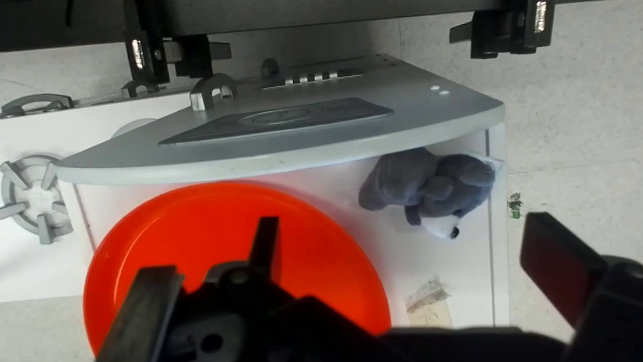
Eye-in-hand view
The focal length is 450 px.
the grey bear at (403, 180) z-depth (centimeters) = 20.9
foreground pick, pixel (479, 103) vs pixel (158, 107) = pixel (479, 103)
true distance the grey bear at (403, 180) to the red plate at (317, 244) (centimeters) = 7.1
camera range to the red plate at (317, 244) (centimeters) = 25.4
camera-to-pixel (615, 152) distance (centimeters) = 103.5
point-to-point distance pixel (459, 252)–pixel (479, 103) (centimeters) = 8.5
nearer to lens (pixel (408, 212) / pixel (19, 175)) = pixel (408, 212)
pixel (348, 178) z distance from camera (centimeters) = 24.9
